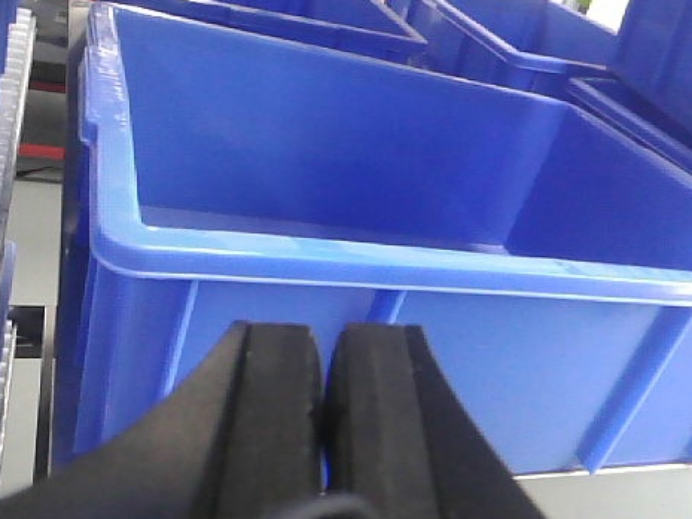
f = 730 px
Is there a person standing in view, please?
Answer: No, there isn't.
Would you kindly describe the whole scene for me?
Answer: A large, open blue bin with a thick rim and ribbed sides fills most of the view, and it looks empty from here. More blue bins are behind it, and two dark gripper fingers reach in from the bottom edge. A pale floor shows at the lower right, and a metallic structure is at the left edge.
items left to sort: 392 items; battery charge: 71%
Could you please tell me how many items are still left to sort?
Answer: There are 392 items left to sort.
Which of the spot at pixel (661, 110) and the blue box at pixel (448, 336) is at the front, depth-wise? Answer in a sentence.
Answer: In the depth comparison of the spot at pixel (661, 110) and the blue box at pixel (448, 336), the closer one is the blue box at pixel (448, 336).
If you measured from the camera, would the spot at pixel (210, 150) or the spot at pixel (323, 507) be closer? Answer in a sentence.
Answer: Between the spot at pixel (210, 150) and the spot at pixel (323, 507), the one that comes first in depth is the spot at pixel (323, 507).
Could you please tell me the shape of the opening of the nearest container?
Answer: Its opening is roughly rectangular.
